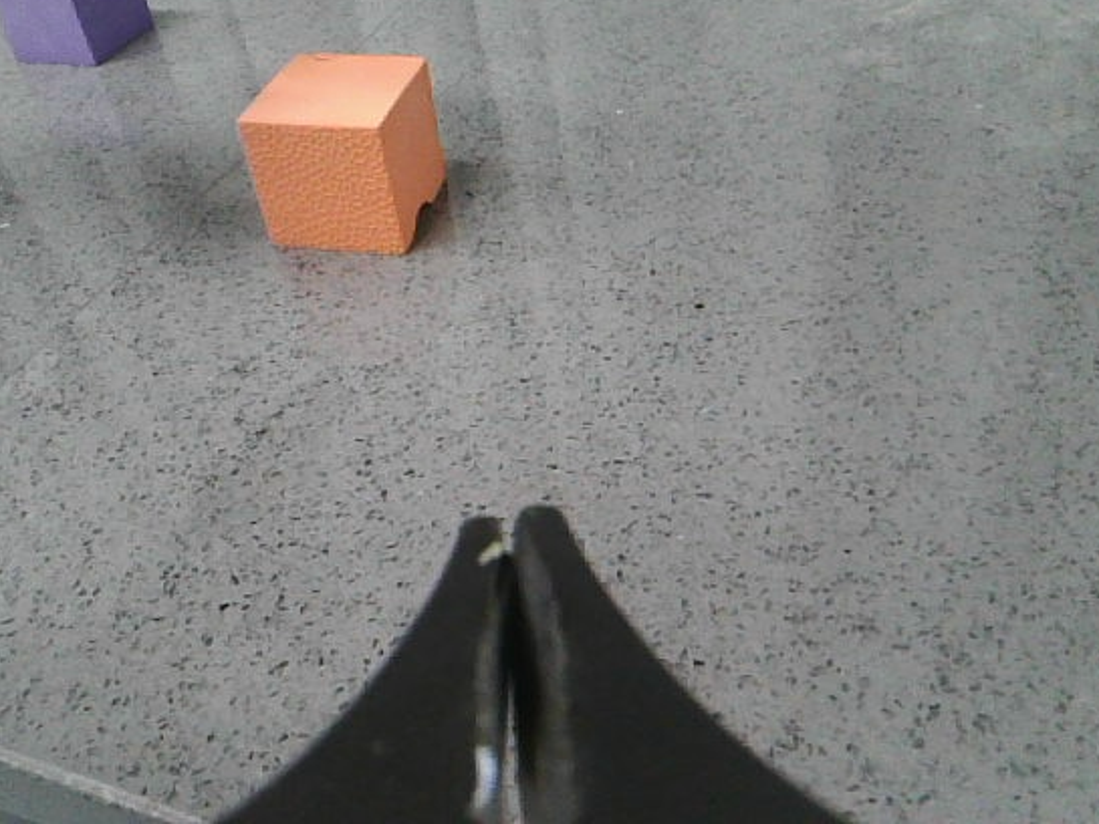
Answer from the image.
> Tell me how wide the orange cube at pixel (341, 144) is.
about 8.7 centimetres
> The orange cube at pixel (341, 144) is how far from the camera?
about 38.0 centimetres
